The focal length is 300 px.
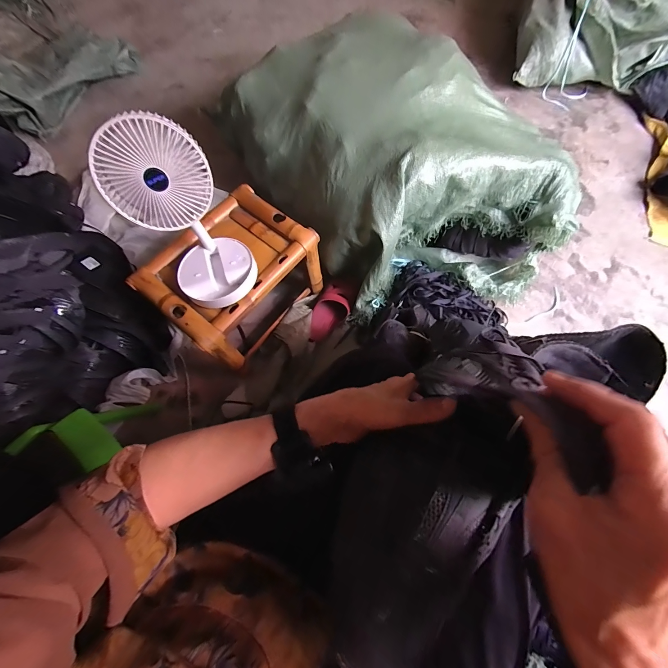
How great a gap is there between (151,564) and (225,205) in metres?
0.732

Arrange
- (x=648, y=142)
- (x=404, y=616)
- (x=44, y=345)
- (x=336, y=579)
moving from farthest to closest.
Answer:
(x=648, y=142) > (x=44, y=345) > (x=336, y=579) > (x=404, y=616)

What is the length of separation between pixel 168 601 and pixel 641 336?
2.121ft

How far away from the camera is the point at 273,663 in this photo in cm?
24.2

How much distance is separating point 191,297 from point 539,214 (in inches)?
32.27

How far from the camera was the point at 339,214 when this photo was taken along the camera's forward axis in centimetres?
70.0

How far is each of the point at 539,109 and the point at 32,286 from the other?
70.51 inches

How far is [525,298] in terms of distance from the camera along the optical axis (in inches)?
36.02

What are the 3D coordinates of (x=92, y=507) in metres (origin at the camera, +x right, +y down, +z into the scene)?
(-0.177, 0.127, 0.221)

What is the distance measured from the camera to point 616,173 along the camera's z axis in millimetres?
1123

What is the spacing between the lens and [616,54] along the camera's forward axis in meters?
1.135

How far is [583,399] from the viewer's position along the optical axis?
147mm

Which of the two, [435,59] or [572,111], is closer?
[435,59]

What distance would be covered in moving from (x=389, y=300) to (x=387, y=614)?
0.680 m

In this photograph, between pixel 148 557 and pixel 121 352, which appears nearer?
pixel 148 557

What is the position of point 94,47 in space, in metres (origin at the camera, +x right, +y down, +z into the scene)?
(-1.081, -1.296, 1.362)

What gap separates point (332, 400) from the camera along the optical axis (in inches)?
11.35

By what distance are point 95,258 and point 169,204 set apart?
0.418m

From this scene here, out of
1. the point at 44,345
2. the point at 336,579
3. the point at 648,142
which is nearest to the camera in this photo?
the point at 336,579

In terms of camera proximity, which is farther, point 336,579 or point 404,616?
point 336,579

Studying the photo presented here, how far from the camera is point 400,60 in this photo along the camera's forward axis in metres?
0.720

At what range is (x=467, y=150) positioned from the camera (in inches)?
25.13

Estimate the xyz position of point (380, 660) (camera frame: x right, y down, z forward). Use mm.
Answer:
(33, 231, 214)
